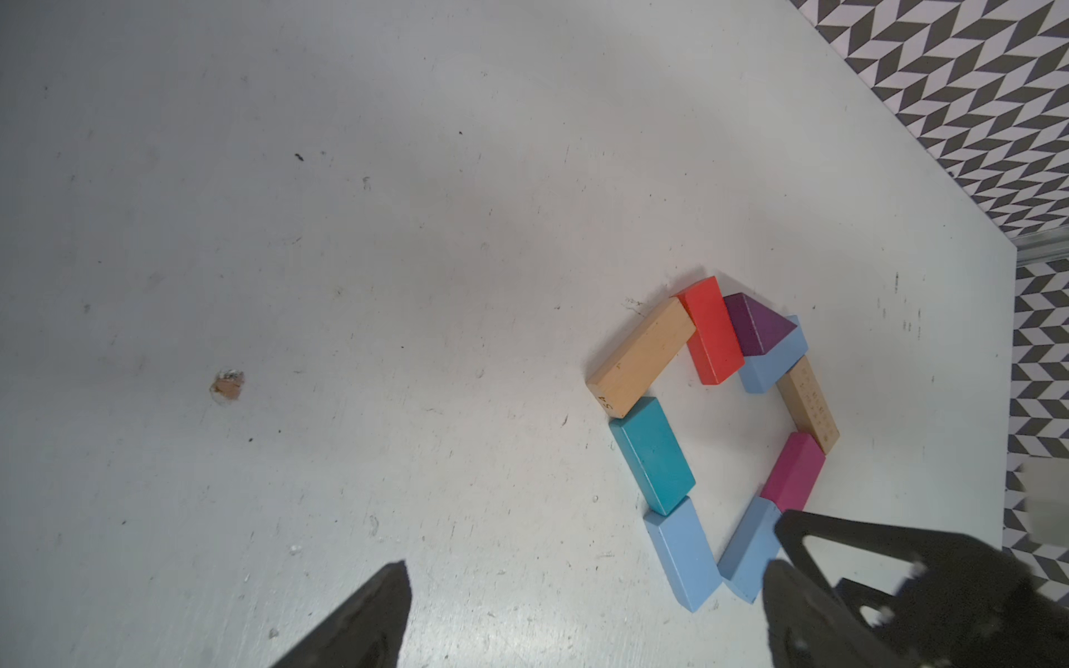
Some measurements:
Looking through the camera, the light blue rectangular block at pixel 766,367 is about 0.27 m away.
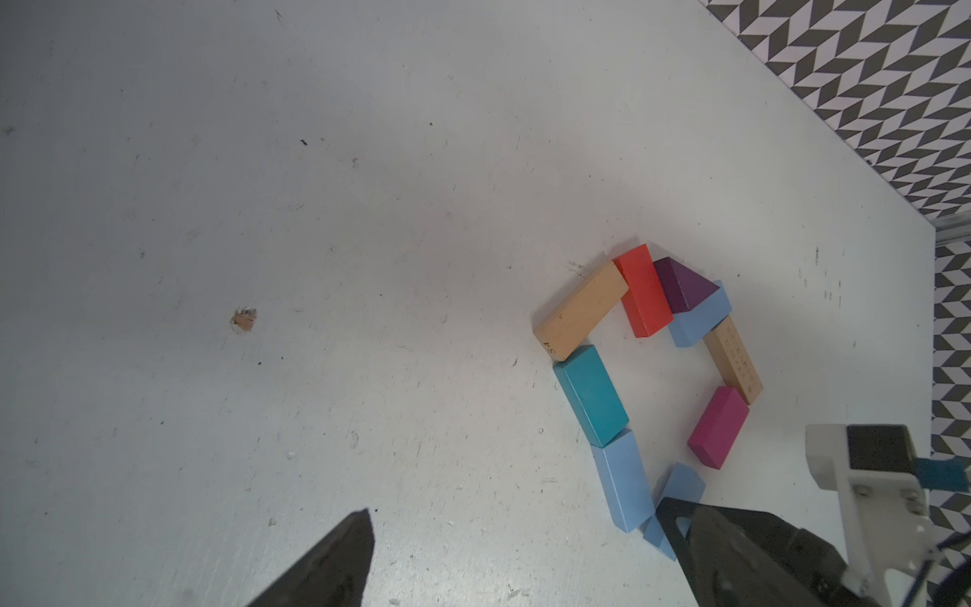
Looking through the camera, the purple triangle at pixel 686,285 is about 0.26 m away.
